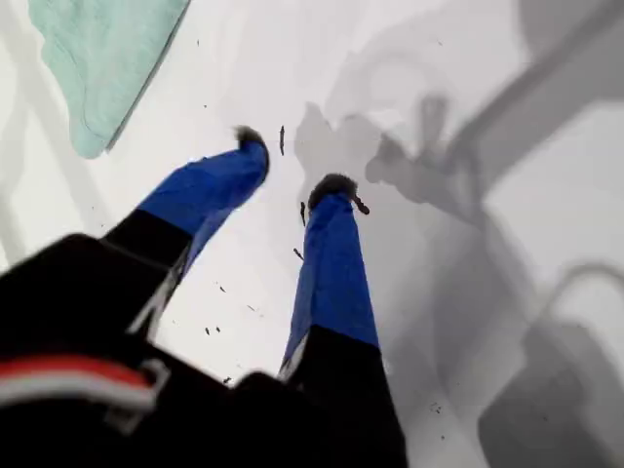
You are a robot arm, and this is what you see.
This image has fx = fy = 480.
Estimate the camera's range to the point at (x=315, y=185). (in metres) 0.178 m
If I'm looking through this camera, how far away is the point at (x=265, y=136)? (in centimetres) 19.0 cm
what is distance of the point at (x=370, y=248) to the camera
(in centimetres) 16.7 cm
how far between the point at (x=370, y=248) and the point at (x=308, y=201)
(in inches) 1.2 in
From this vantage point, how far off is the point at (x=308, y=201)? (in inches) 7.2 in
